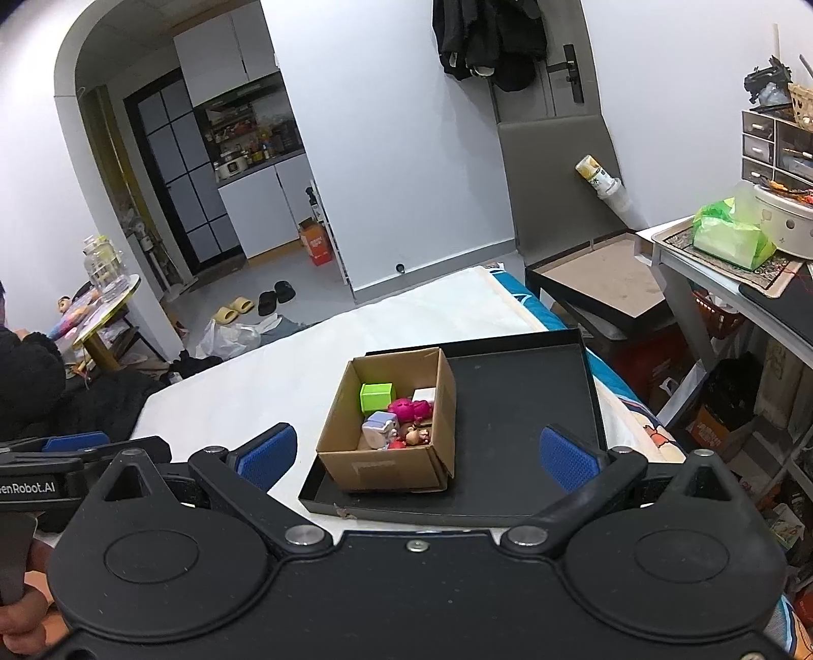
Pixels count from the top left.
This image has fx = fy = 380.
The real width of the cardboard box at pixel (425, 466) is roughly 18.0 cm.
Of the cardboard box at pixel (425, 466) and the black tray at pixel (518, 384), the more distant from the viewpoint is the black tray.
